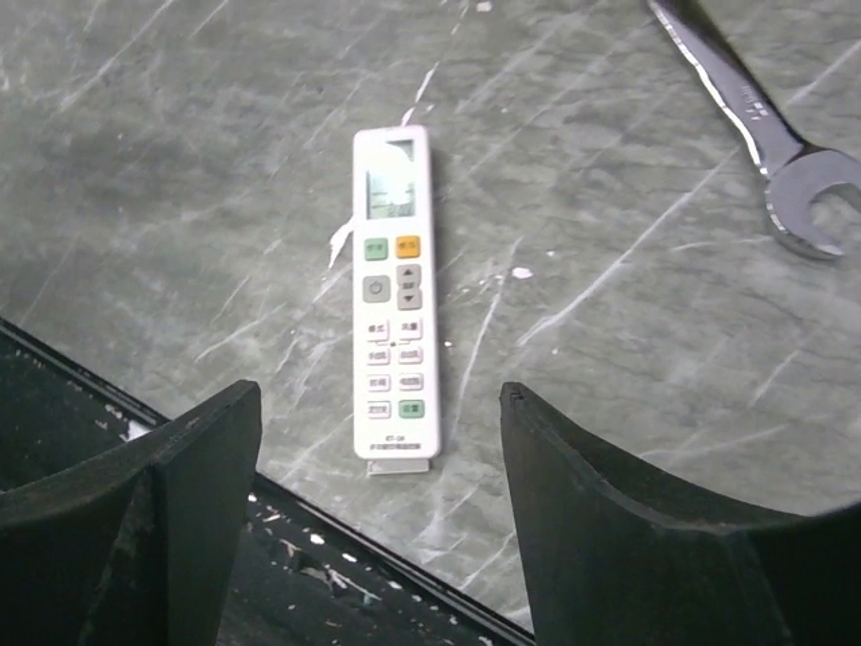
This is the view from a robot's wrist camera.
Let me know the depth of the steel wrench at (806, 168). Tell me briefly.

Roughly 240 mm from the viewpoint.

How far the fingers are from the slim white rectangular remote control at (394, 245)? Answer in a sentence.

Distance is 118 mm.

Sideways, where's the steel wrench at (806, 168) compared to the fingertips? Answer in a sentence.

That's 174 mm right.

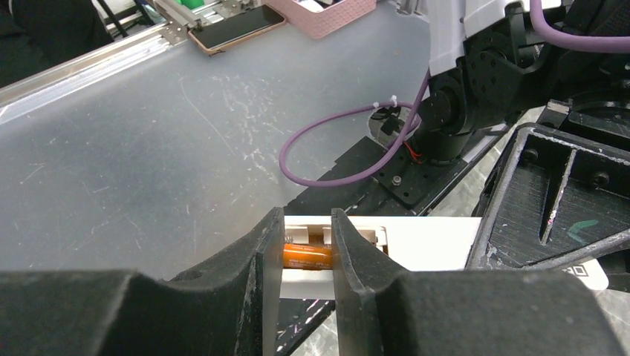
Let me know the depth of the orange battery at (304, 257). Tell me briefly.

Roughly 140 mm from the viewpoint.

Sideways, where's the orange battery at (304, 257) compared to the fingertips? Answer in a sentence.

That's 1 mm left.

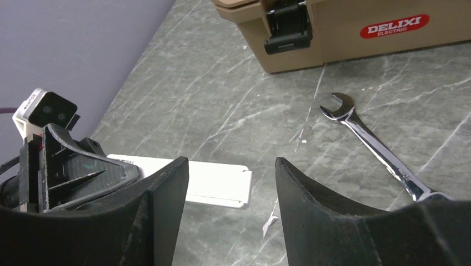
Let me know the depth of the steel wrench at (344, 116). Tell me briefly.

Roughly 358 mm from the viewpoint.

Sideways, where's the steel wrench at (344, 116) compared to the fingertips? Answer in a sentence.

That's 160 mm right.

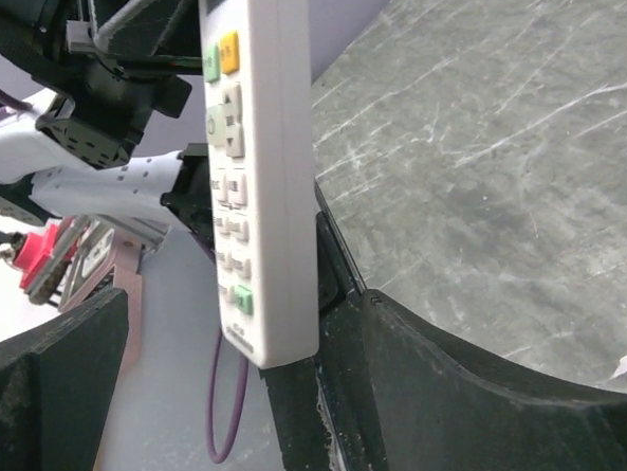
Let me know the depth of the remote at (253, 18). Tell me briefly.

Roughly 114 mm from the viewpoint.

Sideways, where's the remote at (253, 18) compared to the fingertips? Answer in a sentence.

That's 4 mm right.

